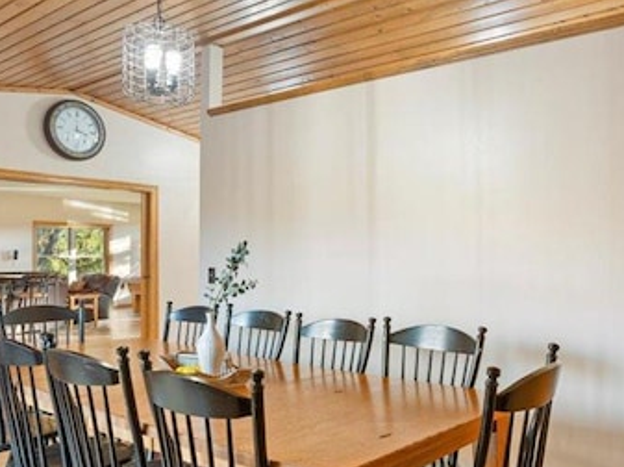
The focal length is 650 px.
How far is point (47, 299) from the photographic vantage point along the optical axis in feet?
25.4

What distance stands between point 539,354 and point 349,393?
1.14 metres

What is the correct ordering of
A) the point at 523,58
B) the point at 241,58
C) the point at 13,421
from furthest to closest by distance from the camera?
the point at 241,58 > the point at 523,58 > the point at 13,421

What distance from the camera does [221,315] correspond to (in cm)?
473

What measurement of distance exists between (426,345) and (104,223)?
12048 mm

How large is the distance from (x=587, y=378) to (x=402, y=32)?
2548 mm

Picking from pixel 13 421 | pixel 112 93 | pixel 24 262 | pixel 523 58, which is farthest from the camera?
pixel 24 262

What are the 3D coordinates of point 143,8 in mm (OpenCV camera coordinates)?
(-997, -1348, 4106)

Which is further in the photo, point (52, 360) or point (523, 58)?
point (523, 58)

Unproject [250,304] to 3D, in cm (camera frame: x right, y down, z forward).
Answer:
(-40, 49, 448)

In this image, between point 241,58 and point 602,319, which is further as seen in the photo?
point 241,58

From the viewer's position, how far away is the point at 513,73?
3.20 meters

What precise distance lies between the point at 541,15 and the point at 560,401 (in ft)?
7.38

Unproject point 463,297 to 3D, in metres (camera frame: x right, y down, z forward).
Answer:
(0.80, 0.34, 3.36)

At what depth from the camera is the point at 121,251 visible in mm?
13851

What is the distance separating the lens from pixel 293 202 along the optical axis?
4262 millimetres

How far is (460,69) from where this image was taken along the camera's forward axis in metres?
3.42

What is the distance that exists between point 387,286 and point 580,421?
1278 mm

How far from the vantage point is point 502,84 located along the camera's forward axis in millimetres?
3240

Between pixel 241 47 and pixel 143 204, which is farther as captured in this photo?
pixel 143 204

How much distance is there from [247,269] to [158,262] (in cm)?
263

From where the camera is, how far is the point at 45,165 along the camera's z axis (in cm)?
615

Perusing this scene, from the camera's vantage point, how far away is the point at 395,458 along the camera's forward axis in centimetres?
174
